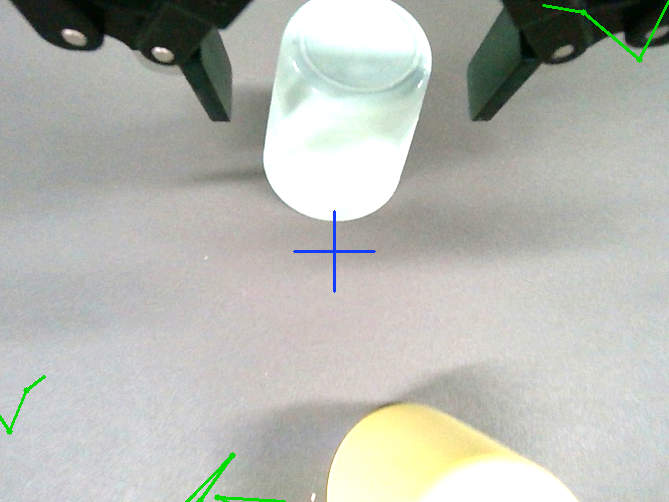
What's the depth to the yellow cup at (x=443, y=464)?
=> 4.4 in
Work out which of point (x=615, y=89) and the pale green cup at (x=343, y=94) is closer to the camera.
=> the pale green cup at (x=343, y=94)
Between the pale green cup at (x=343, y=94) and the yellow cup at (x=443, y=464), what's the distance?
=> 4.5 in
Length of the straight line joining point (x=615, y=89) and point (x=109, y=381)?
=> 13.2 in
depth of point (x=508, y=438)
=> 7.4 in
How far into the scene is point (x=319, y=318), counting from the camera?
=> 7.8 in
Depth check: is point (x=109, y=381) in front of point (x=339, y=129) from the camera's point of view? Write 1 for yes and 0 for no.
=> 0
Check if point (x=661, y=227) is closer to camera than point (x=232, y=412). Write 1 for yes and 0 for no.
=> 0
